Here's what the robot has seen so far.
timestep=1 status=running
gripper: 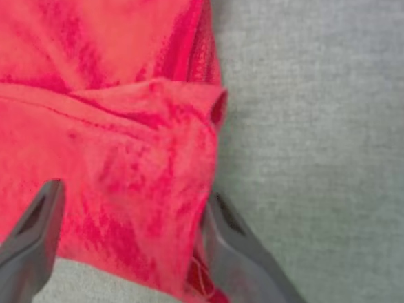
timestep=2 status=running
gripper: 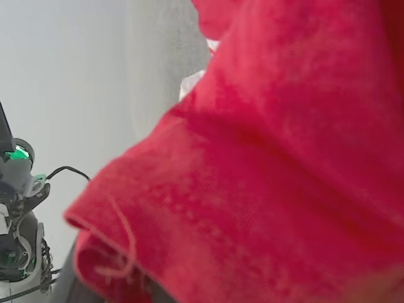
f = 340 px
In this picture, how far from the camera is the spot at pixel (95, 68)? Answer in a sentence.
Seen from the camera, the spot at pixel (95, 68) lies at a depth of 69.4 cm.

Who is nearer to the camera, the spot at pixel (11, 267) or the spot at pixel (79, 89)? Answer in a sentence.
For the spot at pixel (11, 267) versus the spot at pixel (79, 89), closer to the camera is the spot at pixel (11, 267).

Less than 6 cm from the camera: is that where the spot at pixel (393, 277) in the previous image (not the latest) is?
no

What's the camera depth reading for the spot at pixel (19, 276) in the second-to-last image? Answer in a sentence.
The spot at pixel (19, 276) in the second-to-last image is at a depth of 6.5 cm.

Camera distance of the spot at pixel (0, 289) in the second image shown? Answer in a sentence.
The depth of the spot at pixel (0, 289) in the second image shown is 26.6 cm.

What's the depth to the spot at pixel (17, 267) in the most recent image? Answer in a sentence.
The spot at pixel (17, 267) in the most recent image is at a depth of 26.4 cm.

